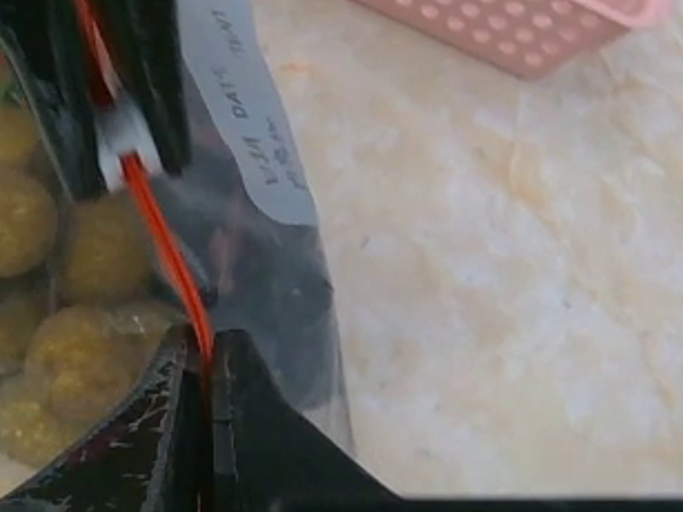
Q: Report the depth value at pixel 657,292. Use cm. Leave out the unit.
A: 47.6
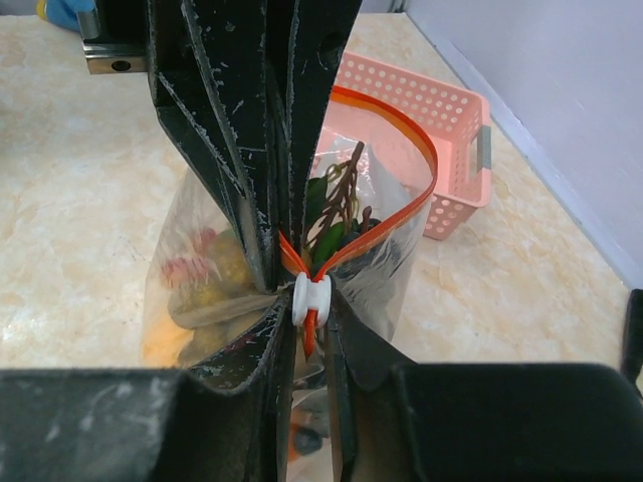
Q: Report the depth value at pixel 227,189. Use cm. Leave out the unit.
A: 13.7
